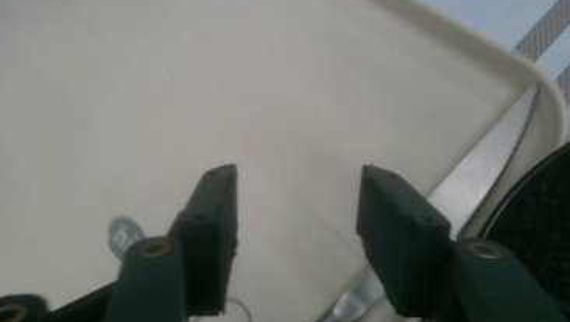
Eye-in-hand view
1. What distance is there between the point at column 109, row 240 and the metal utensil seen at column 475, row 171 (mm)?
Approx. 174 millimeters.
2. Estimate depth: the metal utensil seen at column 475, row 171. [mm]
Approx. 144 millimeters.
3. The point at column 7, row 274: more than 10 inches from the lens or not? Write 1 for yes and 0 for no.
0
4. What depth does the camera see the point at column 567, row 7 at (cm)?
Approx. 16.9 centimeters.
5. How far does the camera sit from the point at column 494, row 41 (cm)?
Approx. 15.6 centimeters.
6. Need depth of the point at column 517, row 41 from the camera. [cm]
Approx. 16.8 centimeters.
